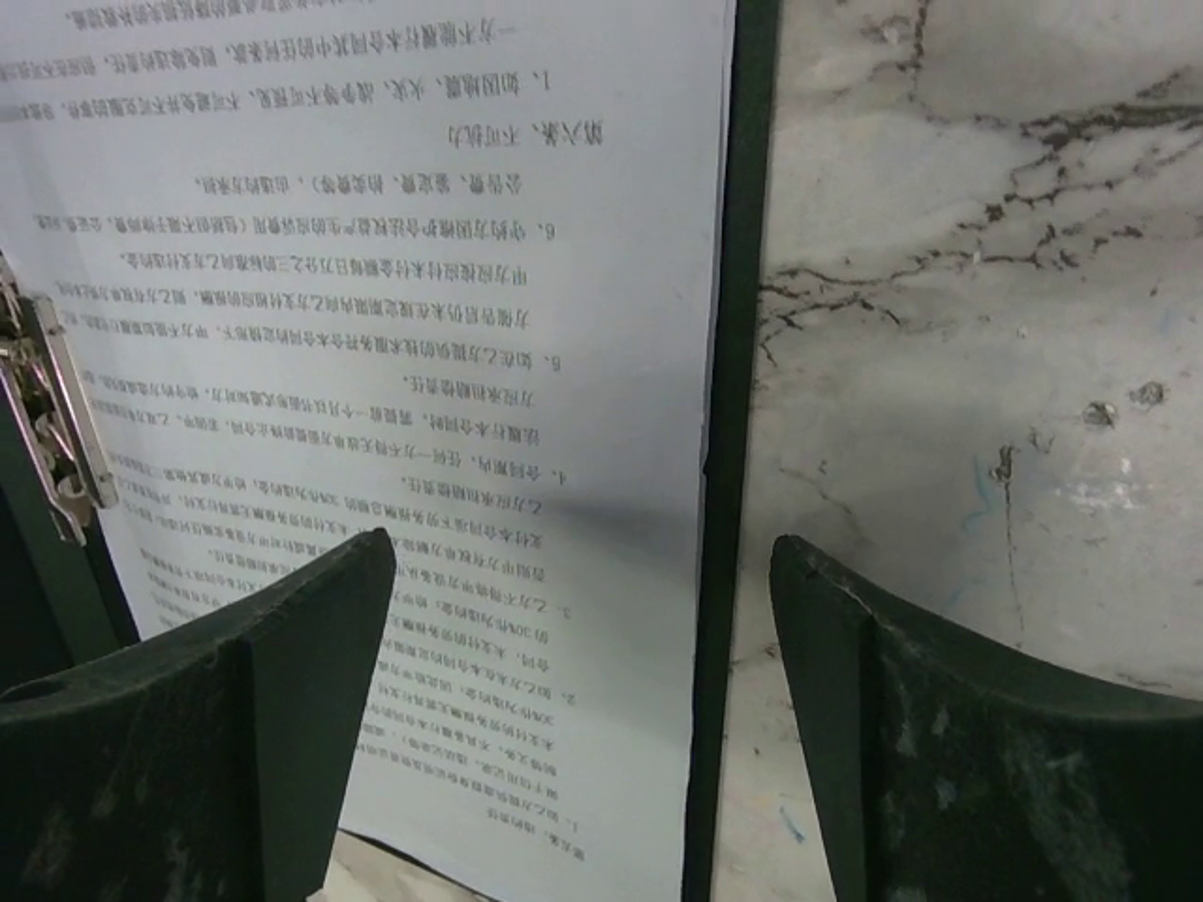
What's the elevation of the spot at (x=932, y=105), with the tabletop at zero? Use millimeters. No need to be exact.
The spot at (x=932, y=105) is 0mm above the tabletop.
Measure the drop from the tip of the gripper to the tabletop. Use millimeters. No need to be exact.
To bring its tips level with the tabletop, the hand must descend 19mm.
